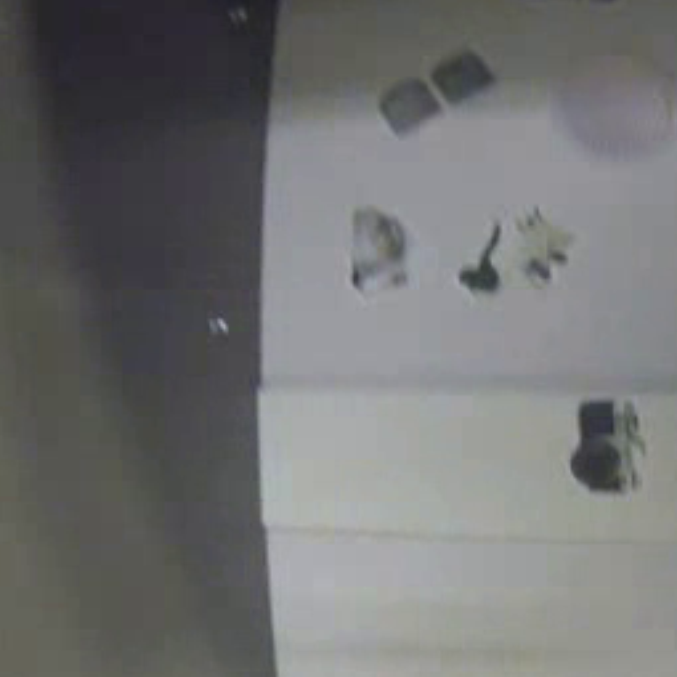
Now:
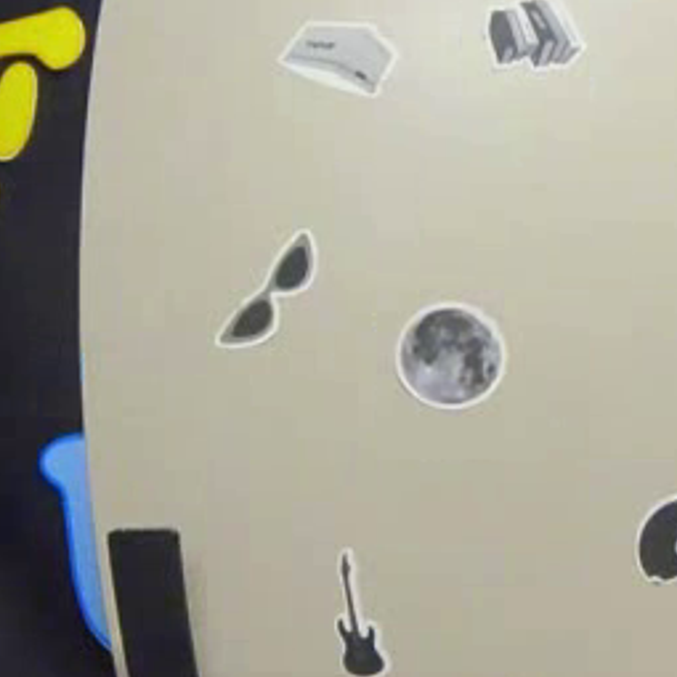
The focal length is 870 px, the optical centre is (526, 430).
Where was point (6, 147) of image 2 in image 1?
out of view
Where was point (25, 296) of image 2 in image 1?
out of view
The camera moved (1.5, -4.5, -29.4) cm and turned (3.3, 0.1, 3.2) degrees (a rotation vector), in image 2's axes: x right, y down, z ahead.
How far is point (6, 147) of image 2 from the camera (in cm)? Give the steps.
In image 1: out of view, so can't triangulate
Estimated depth ~ 77.4 cm
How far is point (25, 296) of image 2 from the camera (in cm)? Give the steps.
In image 1: out of view, so can't triangulate
Estimated depth ~ 77.9 cm
